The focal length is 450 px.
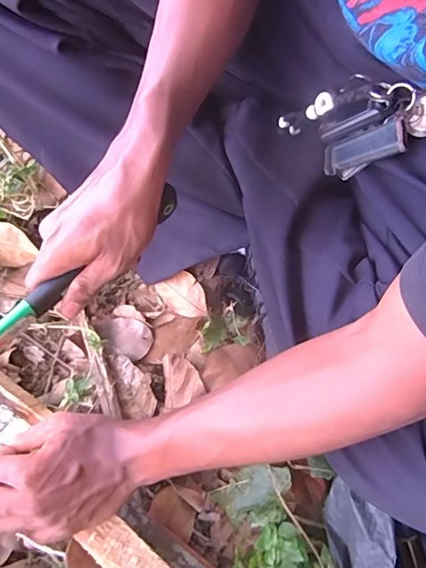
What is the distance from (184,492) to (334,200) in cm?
31.3

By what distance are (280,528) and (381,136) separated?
36.0cm

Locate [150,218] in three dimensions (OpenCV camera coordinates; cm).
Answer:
(-4.4, -4.8, 33.1)

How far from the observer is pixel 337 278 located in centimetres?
34.0

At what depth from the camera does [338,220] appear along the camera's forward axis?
0.38 m

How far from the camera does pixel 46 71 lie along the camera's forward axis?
398mm

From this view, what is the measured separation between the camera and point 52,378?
51.4cm

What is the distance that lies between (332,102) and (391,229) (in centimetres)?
13.8

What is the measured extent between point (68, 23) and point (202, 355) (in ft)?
1.12

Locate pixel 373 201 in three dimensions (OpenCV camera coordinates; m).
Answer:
(0.139, -0.071, 0.371)

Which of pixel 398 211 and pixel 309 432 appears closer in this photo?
pixel 309 432

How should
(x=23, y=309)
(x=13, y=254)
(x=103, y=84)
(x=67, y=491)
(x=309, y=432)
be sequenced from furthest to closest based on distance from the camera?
(x=13, y=254) → (x=103, y=84) → (x=67, y=491) → (x=23, y=309) → (x=309, y=432)

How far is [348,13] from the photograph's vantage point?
1.111 feet

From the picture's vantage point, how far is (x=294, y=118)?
44.4 cm

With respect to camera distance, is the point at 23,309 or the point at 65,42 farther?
the point at 65,42

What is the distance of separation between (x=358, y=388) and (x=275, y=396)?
0.06 metres

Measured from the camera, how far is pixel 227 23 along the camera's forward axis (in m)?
0.34

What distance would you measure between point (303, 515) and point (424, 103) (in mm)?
398

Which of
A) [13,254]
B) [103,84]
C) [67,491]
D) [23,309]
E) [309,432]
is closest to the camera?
[309,432]

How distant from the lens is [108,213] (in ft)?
1.05

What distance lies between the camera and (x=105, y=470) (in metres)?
0.38

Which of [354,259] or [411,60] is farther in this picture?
[354,259]

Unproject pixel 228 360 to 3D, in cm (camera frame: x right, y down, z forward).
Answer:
(1.8, 7.9, 47.1)
